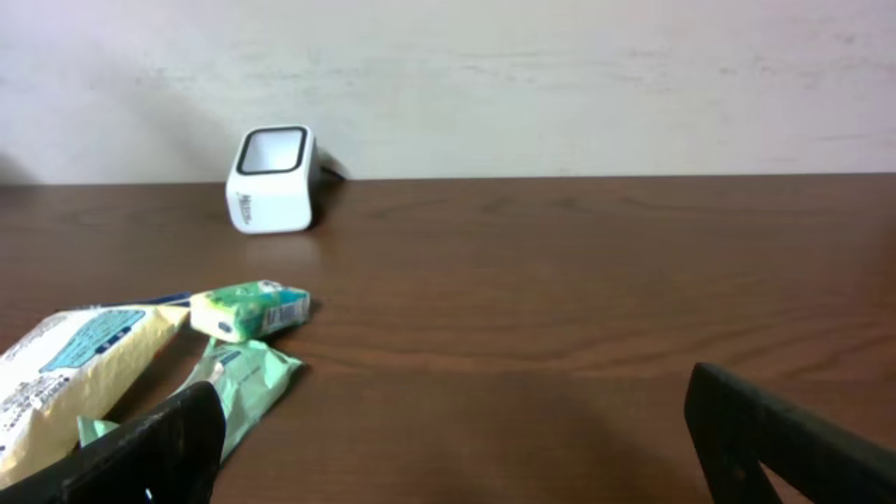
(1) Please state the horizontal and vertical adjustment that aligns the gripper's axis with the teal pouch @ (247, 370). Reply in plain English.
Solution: The alignment correction needed for the teal pouch @ (247, 370) in the gripper's own frame is 12.6 centimetres to the left and 11.8 centimetres down.
